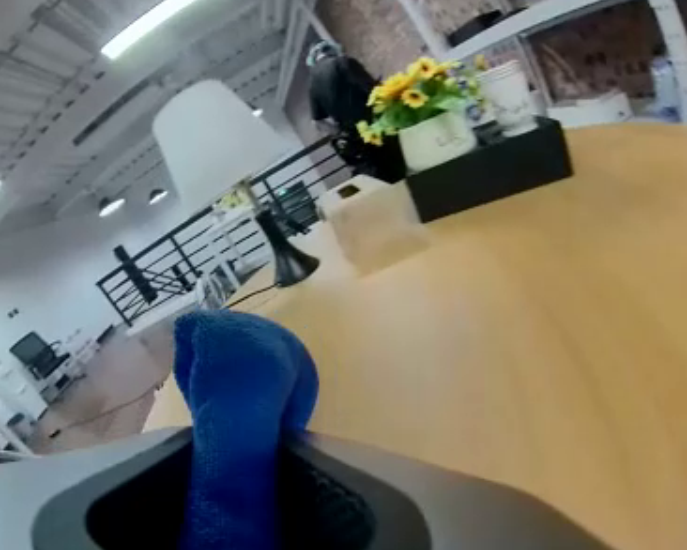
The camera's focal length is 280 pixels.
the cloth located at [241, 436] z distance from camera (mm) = 77
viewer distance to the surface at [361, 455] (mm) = 80
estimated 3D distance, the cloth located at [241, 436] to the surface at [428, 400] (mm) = 169
